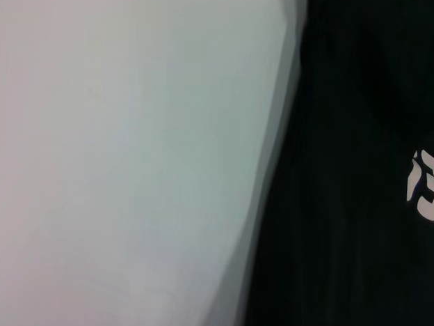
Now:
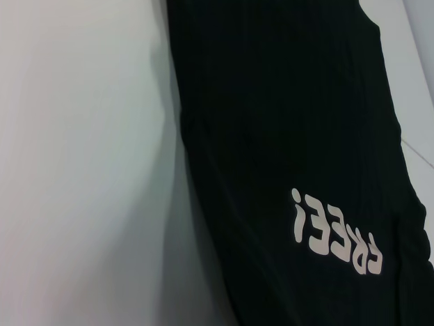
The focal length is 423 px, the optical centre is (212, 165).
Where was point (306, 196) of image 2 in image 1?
[422, 151]
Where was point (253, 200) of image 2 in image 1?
[367, 144]
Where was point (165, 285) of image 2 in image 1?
[262, 215]
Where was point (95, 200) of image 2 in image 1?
[204, 108]
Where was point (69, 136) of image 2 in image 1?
[186, 31]
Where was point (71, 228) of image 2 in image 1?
[177, 134]
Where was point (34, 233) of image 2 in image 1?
[140, 130]
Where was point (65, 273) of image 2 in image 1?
[166, 179]
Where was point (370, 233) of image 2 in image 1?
out of view
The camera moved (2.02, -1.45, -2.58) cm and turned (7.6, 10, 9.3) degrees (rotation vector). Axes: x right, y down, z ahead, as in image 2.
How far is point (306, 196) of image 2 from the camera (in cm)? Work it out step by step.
In image 1: (422, 151)
Lens distortion: small
Without the rotation = (422, 151) rotated by (-7.6, -10, -9.3) degrees = (336, 180)
Disparity in x = 336 − 306 = 30 px
Pixels from centre = 336 − 212 = 124 px
Depth = (focal length × move right − pixels from centre × move ahead) / disparity = (423 × 2.02 − 124 × (-2.58)) / 30 = (854.46 − (-319.92)) / 30 = 1174.38 / 30 = 39.1 cm
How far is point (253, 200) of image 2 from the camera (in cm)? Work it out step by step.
In image 1: (367, 144)
Lens distortion: small
Without the rotation = (367, 144) rotated by (-7.6, -10, -9.3) degrees = (287, 182)
Disparity in x = 287 − 253 = 34 px
Pixels from centre = 287 − 212 = 75 px
Depth = (focal length × move right − pixels from centre × move ahead) / disparity = (423 × 2.02 − 75 × (-2.58)) / 34 = (854.46 − (-193.5)) / 34 = 1047.96 / 34 = 30.8 cm
